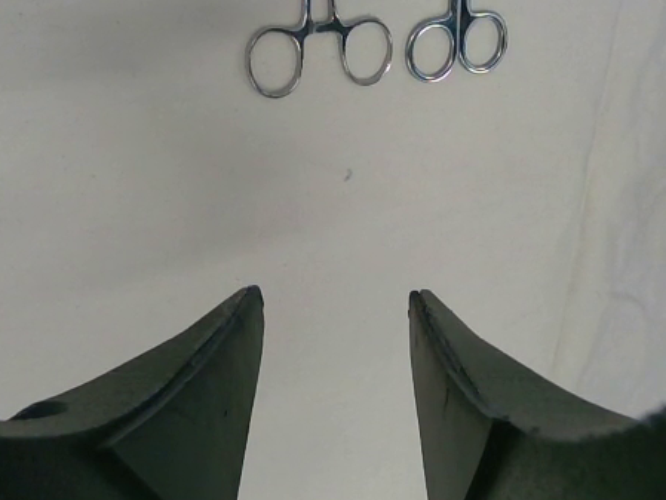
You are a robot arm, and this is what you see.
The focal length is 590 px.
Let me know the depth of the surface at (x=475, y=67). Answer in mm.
267 mm
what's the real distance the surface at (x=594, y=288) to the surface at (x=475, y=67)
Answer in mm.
194 mm
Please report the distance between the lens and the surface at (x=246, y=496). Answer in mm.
344 mm
